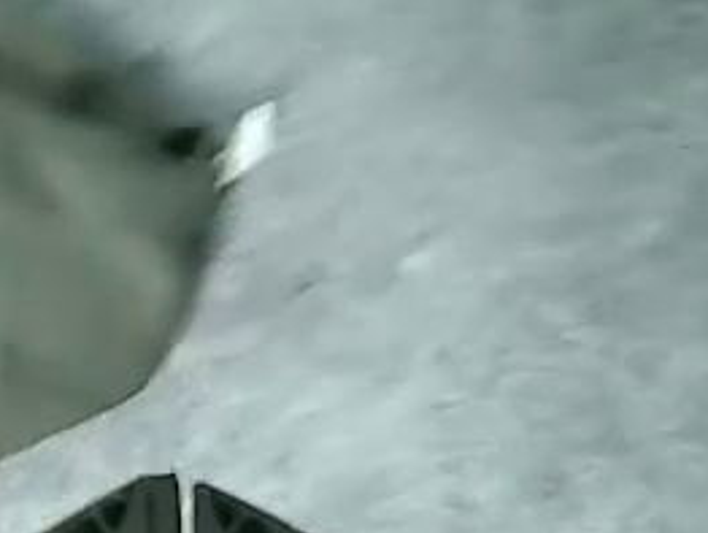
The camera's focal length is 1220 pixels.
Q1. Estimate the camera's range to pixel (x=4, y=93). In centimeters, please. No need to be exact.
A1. around 20 cm

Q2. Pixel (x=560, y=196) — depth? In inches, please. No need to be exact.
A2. around 9 in

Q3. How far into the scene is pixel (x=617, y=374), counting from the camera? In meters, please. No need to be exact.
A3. around 0.25 m

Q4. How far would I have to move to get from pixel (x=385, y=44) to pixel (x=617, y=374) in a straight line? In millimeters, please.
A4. around 79 mm

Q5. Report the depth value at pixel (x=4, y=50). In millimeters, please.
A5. around 213 mm

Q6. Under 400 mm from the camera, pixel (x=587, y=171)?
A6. yes

